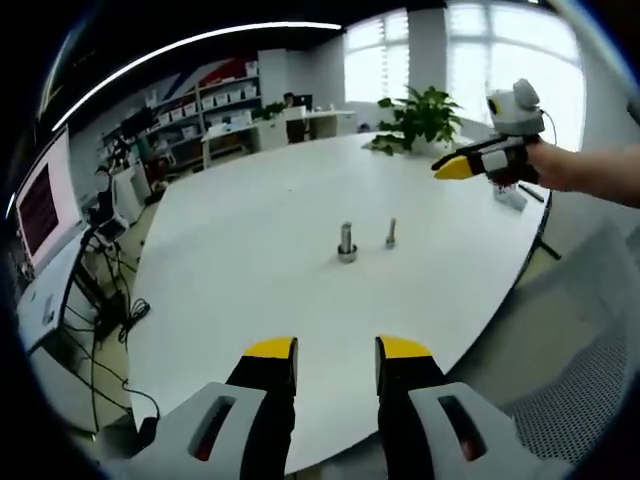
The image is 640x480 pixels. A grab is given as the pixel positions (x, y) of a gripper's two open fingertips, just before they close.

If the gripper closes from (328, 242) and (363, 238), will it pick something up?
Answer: Yes

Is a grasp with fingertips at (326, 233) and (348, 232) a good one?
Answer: No

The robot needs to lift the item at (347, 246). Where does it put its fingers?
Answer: [[332, 245], [361, 237]]

